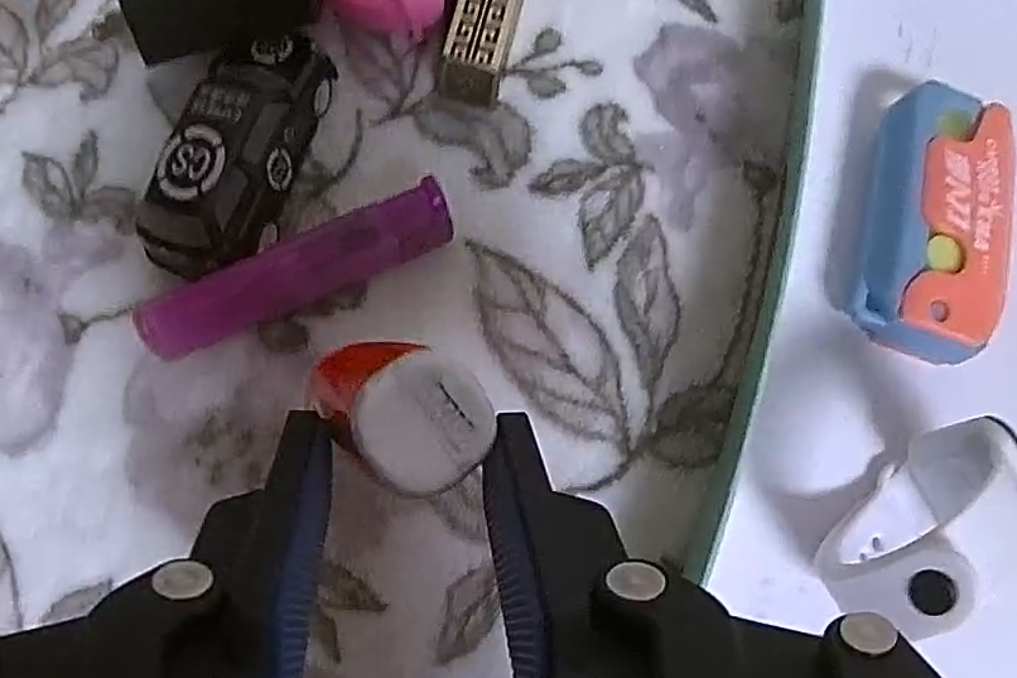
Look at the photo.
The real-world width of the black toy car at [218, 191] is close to 0.034 meters.
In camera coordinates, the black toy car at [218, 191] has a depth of 0.180 meters.
